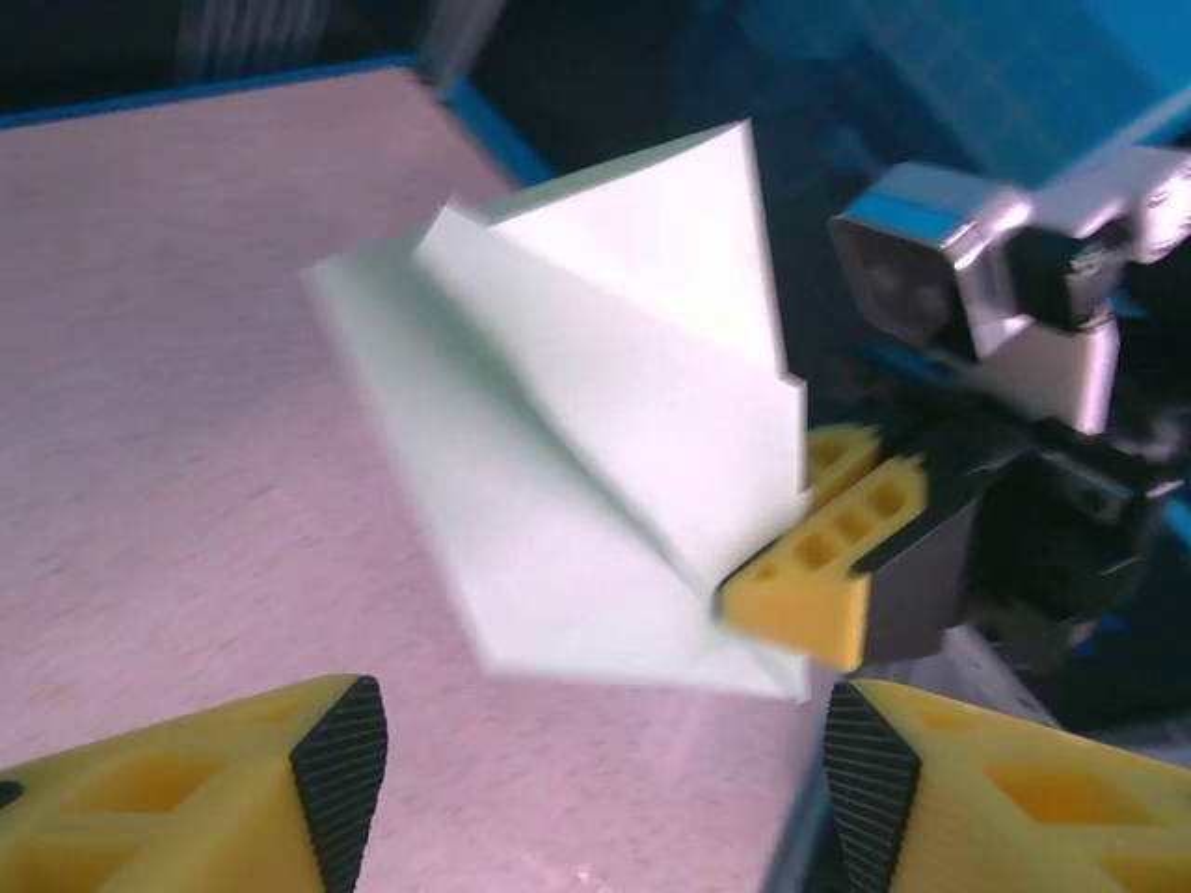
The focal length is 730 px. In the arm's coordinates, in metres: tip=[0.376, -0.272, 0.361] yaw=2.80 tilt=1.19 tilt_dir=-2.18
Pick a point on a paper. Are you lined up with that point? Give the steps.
Paper: pixel (548, 404)
Spot straight below the gripper: (189, 890)
Offset right in the image ≈ 0.000 m
Offset up in the image ≈ 0.066 m
Image right, in the arm's axes = (cos(yaw), sin(yaw)) = (cos(2.80), sin(2.80)) = (-0.942, 0.335)
Image up, in the arm's axes = (-sin(yaw), cos(yaw)) = (-0.335, -0.942)
Move = offset right × image right + offset up × image up = 0.000 × (-0.942, 0.335) + 0.066 × (-0.335, -0.942) = (-0.022, -0.062) m
Target = tip + move = (0.376, -0.272) + (-0.022, -0.062) = (0.354, -0.334) m
Distance to move = √((-0.022)² + (-0.062)²) = 0.066 m
Lined up (within 0.02 m)? 0.066 ≥ 0.02, so no
